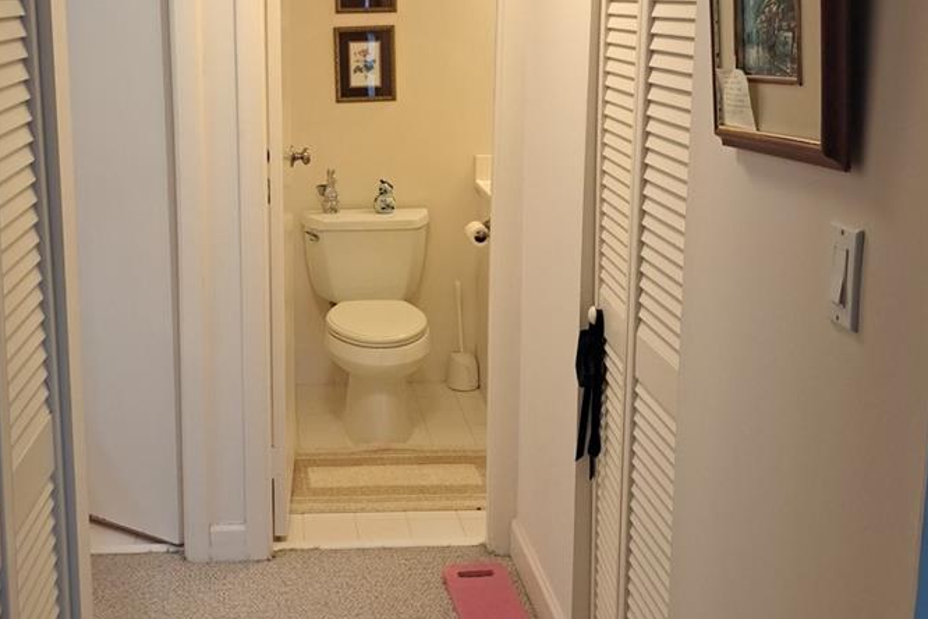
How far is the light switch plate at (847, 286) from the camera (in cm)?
132.1
